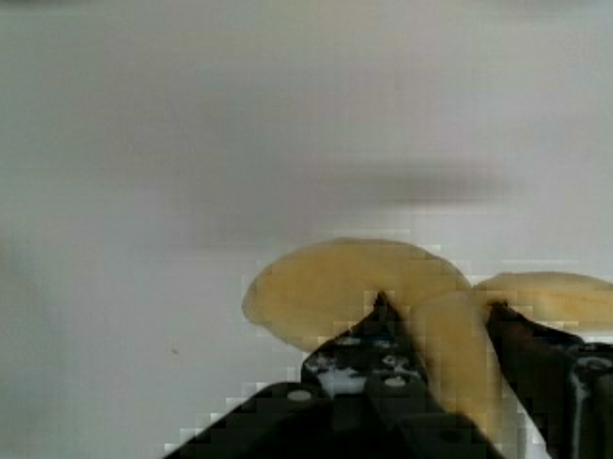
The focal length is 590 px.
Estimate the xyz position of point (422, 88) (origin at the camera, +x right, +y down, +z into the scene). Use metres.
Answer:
(0.052, -0.064, 0.264)

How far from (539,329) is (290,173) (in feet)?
0.482

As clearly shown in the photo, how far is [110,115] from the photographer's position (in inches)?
10.72

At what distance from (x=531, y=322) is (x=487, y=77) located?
0.146 metres

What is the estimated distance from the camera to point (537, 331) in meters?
0.145

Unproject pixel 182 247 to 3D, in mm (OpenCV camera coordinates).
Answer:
(-56, 8, 271)

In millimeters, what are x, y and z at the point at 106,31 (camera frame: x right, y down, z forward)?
(-90, -89, 270)

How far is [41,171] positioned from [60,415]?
4.33 inches

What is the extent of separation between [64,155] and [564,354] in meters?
0.230

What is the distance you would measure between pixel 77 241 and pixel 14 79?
0.078 meters

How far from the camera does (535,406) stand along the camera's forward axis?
0.140 m

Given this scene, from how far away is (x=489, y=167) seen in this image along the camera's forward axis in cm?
26.0

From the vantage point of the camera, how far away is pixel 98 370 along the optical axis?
0.269 m

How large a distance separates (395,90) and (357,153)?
0.110 feet

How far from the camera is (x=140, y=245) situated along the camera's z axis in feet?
0.893

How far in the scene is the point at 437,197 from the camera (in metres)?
0.261

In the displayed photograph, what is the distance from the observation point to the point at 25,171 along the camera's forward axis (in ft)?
0.903

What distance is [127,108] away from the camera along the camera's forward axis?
27.2cm
